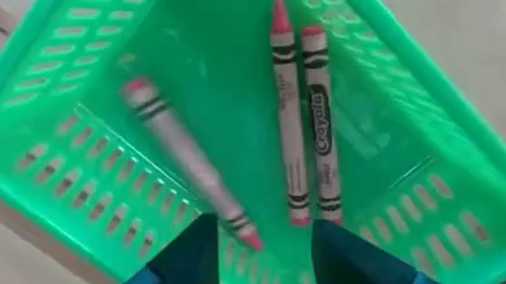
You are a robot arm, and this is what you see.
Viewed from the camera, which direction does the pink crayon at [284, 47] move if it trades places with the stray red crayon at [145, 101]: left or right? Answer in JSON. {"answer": "left"}
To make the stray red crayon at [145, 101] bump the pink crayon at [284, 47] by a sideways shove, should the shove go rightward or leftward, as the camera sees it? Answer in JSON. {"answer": "rightward"}
